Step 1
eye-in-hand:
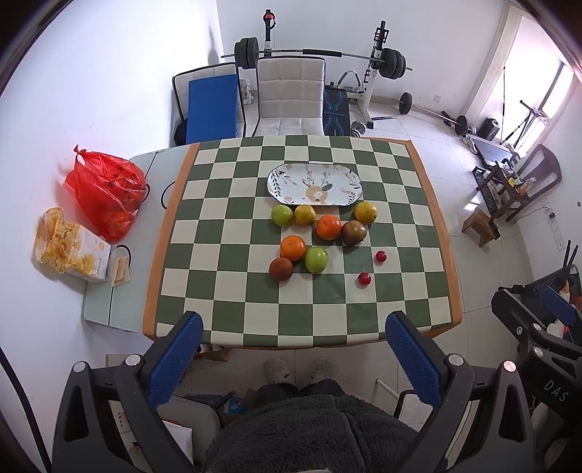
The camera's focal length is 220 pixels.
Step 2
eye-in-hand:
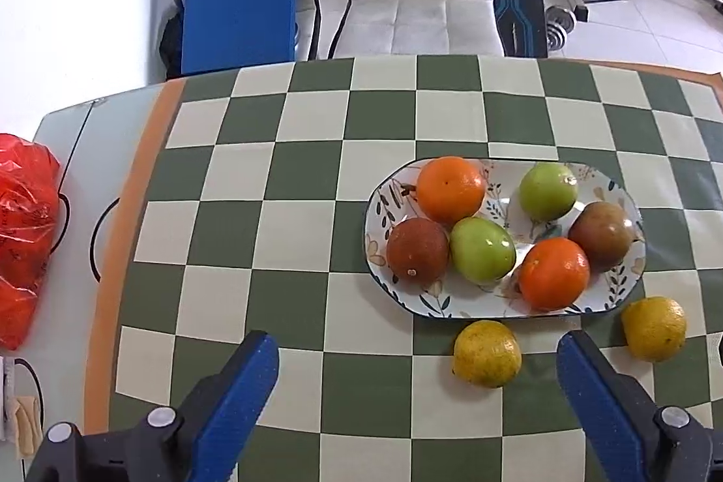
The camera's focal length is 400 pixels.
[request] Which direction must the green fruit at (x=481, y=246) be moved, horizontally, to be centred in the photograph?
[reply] Left
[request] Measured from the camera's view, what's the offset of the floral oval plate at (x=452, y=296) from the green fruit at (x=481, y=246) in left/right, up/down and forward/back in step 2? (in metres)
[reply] Left 0.020 meters, down 0.046 meters, forward 0.030 meters
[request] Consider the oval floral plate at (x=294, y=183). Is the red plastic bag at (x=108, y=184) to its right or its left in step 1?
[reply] Left
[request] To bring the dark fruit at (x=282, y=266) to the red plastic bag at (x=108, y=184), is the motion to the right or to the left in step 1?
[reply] Left
